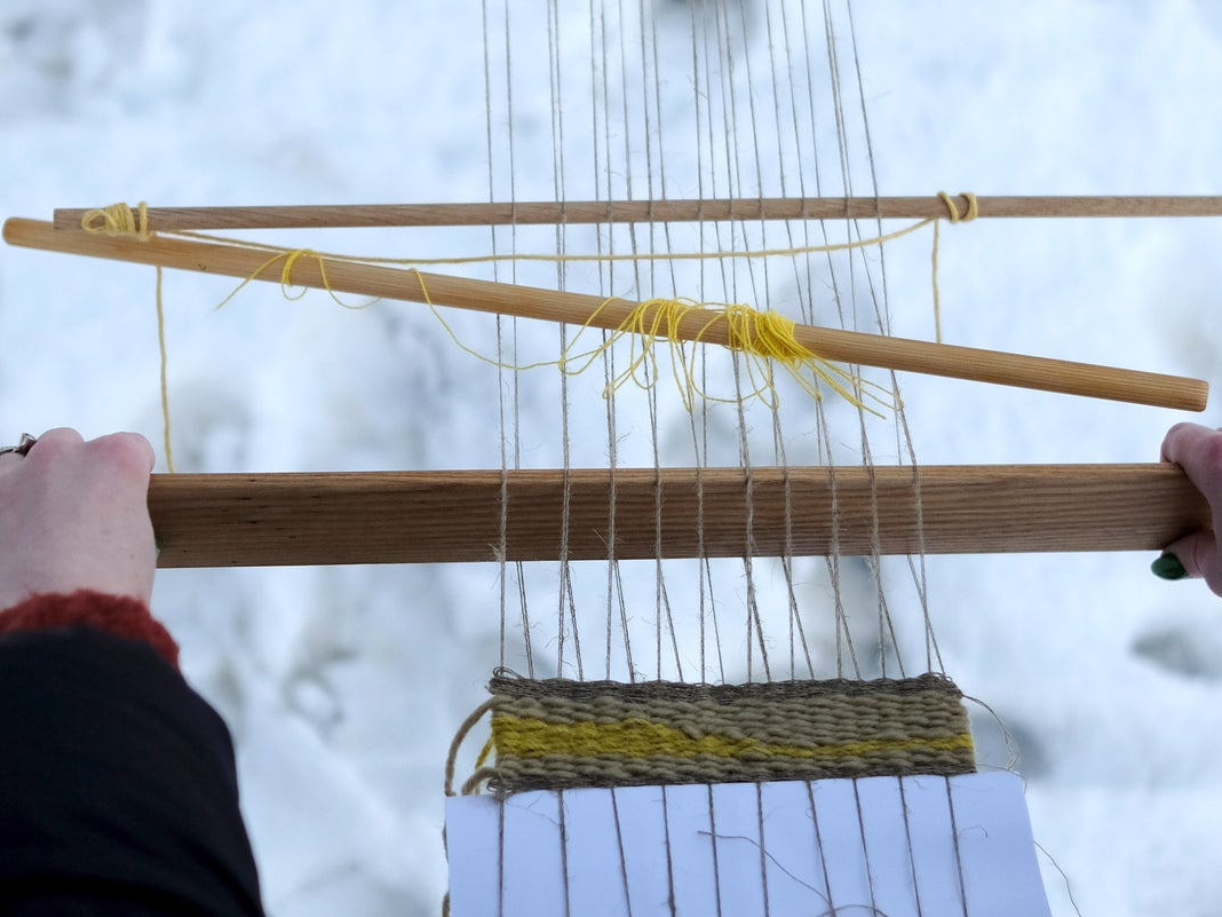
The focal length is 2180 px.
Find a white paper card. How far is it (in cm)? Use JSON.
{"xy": [743, 878], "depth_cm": 83.5}
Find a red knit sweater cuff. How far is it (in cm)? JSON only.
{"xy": [79, 618], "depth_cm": 75.4}
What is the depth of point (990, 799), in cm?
85.6
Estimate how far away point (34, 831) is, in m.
0.639
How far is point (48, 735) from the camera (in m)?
0.674
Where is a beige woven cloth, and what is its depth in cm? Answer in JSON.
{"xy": [717, 730], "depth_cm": 87.6}
